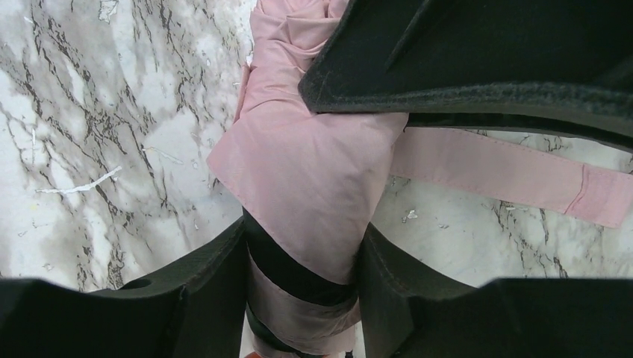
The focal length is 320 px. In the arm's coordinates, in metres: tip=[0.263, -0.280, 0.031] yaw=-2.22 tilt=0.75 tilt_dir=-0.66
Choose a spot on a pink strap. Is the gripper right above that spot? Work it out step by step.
Pink strap: at (454, 158)
Going straight down, the gripper lands at: (304, 223)
Gap right in the picture ≈ 0.076 m
Gap up in the picture ≈ 0.029 m
Picture right, in the arm's axes = (cos(yaw), sin(yaw)) = (cos(-2.22), sin(-2.22)) = (-0.605, -0.797)
Picture up, in the arm's axes = (-sin(yaw), cos(yaw)) = (0.797, -0.605)
Move = gap right * picture right + gap up * picture up = 0.076 * (-0.605, -0.797) + 0.029 * (0.797, -0.605) = (-0.023, -0.078) m
Goal = tip + move = (0.263, -0.280) + (-0.023, -0.078) = (0.240, -0.358) m
Length of the move = sqrt((-0.023)^2 + (-0.078)^2) = 0.081 m
Lined up (within 0.02 m)? 0.081 >= 0.02, so no
